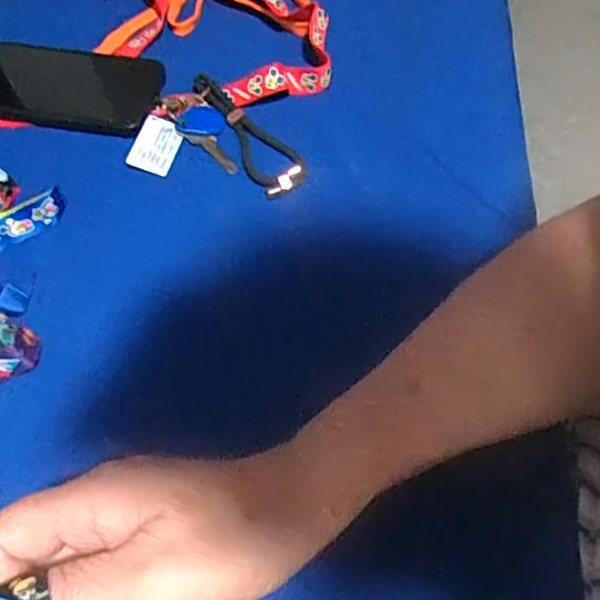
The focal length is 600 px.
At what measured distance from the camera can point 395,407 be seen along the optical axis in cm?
26.4

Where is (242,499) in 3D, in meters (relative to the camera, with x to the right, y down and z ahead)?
(-0.022, 0.075, 0.226)

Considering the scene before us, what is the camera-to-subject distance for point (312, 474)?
0.24 m

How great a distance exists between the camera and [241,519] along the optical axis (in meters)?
0.22

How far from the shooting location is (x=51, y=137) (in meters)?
0.45

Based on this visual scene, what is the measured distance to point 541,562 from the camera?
0.31 m

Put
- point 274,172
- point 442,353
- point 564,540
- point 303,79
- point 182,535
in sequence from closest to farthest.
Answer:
point 182,535, point 442,353, point 564,540, point 274,172, point 303,79

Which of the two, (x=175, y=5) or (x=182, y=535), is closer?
(x=182, y=535)

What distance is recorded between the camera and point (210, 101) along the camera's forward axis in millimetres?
468

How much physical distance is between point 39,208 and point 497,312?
0.30 metres

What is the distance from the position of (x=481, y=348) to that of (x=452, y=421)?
37mm

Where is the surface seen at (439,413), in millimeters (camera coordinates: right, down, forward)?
(63, 51, 271)

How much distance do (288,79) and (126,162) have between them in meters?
0.14

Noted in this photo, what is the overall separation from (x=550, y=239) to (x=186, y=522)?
9.06 inches

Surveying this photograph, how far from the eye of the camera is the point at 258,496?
0.751 ft

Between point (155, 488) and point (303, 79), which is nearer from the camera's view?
point (155, 488)

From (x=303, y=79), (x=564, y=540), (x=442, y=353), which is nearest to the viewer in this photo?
(x=442, y=353)

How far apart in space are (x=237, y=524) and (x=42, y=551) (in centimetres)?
7.6

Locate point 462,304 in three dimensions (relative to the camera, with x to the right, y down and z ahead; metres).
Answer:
(0.081, 0.002, 0.302)

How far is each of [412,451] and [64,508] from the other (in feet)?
0.47

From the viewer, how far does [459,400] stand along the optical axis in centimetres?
27.4

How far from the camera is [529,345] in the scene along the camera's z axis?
289mm

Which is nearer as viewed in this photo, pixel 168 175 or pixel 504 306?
pixel 504 306
